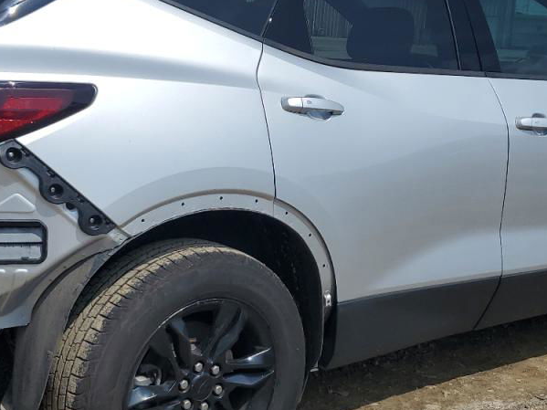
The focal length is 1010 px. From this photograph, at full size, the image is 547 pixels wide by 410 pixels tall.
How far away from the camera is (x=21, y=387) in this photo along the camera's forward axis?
2888 millimetres

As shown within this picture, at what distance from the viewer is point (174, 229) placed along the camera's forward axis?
319 centimetres

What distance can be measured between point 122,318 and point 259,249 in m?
0.74

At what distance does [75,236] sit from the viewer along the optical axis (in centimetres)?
283

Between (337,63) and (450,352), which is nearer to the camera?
(337,63)

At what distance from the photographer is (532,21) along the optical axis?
14.0 feet

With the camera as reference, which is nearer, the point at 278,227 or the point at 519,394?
the point at 278,227

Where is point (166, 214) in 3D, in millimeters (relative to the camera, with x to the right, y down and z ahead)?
(-317, 27, 3002)

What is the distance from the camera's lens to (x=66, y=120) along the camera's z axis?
277 cm

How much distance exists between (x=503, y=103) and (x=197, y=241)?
4.80ft

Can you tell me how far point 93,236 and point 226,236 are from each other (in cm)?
67

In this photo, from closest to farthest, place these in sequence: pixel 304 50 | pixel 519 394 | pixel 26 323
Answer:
1. pixel 26 323
2. pixel 304 50
3. pixel 519 394

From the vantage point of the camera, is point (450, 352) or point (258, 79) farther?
point (450, 352)

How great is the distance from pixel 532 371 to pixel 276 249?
5.93 feet

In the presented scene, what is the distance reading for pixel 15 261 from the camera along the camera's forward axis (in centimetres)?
276

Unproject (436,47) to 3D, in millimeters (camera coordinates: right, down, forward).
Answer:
(618, -597, 3847)

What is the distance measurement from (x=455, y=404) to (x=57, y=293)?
6.70 ft

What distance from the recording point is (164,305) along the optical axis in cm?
296

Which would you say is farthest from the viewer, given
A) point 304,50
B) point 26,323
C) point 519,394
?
point 519,394

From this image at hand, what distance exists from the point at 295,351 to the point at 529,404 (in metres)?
1.44

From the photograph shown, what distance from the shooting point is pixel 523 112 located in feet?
13.1

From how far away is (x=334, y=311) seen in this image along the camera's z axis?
3.53 meters

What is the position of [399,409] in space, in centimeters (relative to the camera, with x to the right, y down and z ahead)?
(52, 84, 417)
